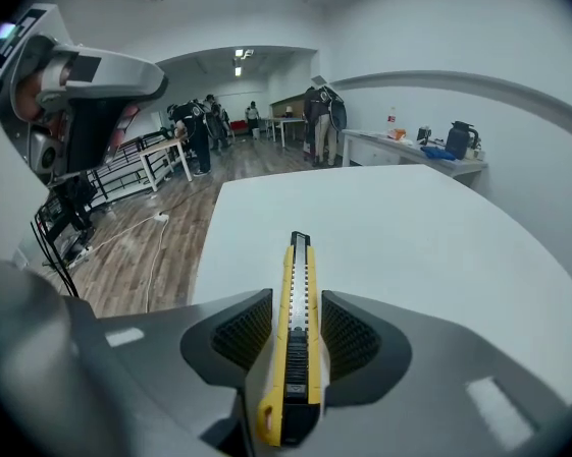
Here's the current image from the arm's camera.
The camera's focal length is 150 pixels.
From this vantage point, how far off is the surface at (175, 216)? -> 1.742 meters.
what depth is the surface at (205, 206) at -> 1.848 meters.
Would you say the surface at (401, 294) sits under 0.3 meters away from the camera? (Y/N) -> Y.
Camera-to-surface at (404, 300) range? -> 0.110 meters.
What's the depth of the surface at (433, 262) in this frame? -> 0.132 meters.
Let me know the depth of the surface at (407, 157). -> 0.721 meters.
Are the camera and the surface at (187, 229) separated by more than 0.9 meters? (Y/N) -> Y.
